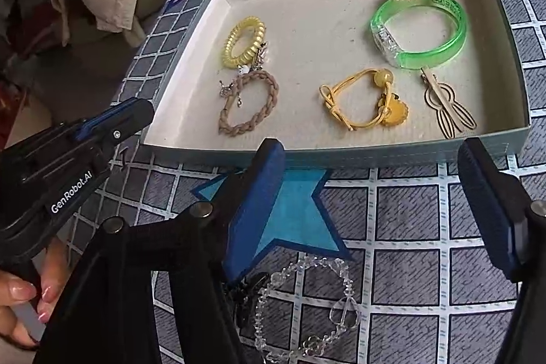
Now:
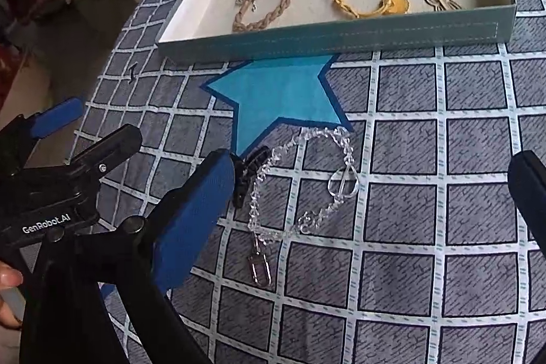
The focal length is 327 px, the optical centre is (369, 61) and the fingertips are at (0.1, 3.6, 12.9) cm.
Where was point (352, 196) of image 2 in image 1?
[354, 327]
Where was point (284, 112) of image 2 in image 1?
[279, 233]
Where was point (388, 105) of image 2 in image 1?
[388, 233]
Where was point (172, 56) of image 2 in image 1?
[159, 154]
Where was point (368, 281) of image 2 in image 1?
out of view
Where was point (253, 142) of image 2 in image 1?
[252, 262]
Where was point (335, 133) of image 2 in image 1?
[333, 264]
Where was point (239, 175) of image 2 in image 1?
[241, 301]
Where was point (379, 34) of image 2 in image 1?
[376, 158]
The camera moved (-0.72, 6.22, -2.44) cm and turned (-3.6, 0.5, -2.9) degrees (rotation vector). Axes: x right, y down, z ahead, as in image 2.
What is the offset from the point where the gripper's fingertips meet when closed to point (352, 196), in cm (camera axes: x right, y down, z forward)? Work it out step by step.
Same point in image 1: (354, 327)
Lens distortion: too large to triangulate
Estimated depth: about 17.1 cm
Right of the camera: about -1.0 cm
Down from the camera: about 7.5 cm
From the fingertips = (right, down, depth) - fingertips = (-1.0, 7.5, 17.1) - (0.1, 3.6, 12.9) = (-1.1, 3.9, 4.2) cm
If I closed now, would that point be between the fingertips? no
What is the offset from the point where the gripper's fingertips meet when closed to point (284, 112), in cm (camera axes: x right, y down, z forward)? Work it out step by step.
Same point in image 1: (279, 233)
Lens distortion: too large to triangulate
Estimated depth: about 21.6 cm
Right of the camera: about -5.8 cm
Down from the camera: about 3.5 cm
From the fingertips = (right, down, depth) - fingertips = (-5.8, 3.5, 21.6) - (0.1, 3.6, 12.9) = (-5.9, -0.1, 8.7) cm
If I closed now, would that point be between the fingertips? no
